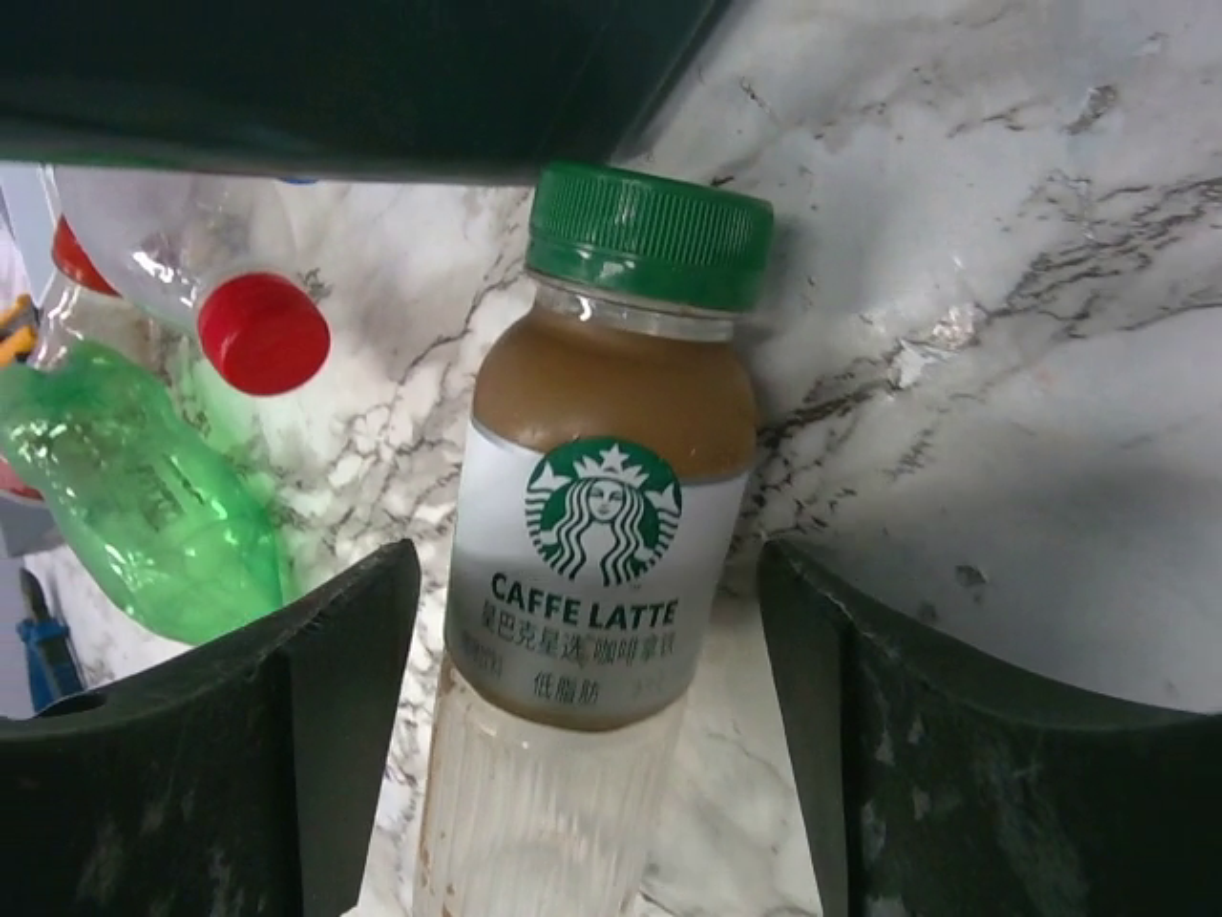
Looking at the picture, is the cap at pixel x=264, y=335 down or up from the green plastic bottle? Just say which. up
Does the cap at pixel x=264, y=335 need to be pushed right or left to be horizontally centred in the photo? right
Does the cap at pixel x=264, y=335 exceed the width that fits between gripper fingers opened to 0.062 meters? Nope
